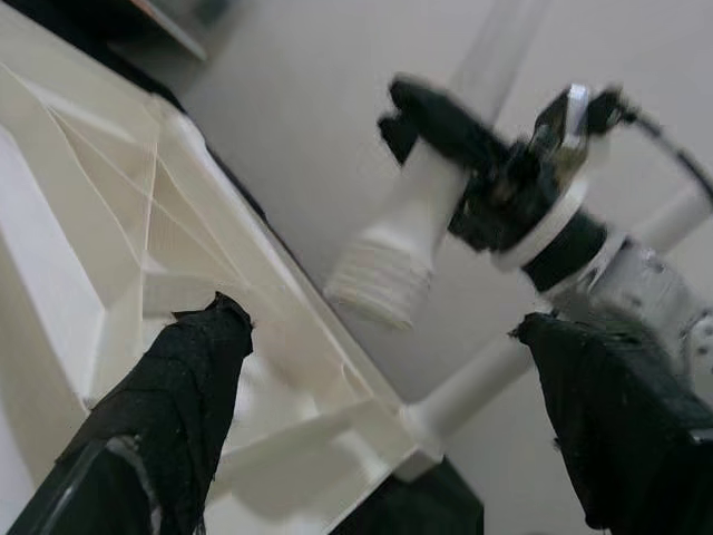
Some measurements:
Quick one: depth of the point at (160, 312), in cm? Leave out the unit.

26.5

Depth reading at the point at (106, 334), in cm? Leave out the unit.

22.4

Distance of the point at (266, 29) relative to the point at (85, 326), in cm? Leave out the unit.

77.7

From the camera's point of view, which is nearer: the point at (623, 359) or the point at (266, 29)?

point at (623, 359)

Which is the closer of the two, the point at (85, 326) or the point at (205, 369)?

point at (205, 369)

In three-dimensional space, how far apart are the point at (160, 312) and the point at (106, 334), in cm? Leave out the unit.

4.3

What's the distance from my viewpoint to the point at (556, 181), in cm? Leave out the unit.

22.8

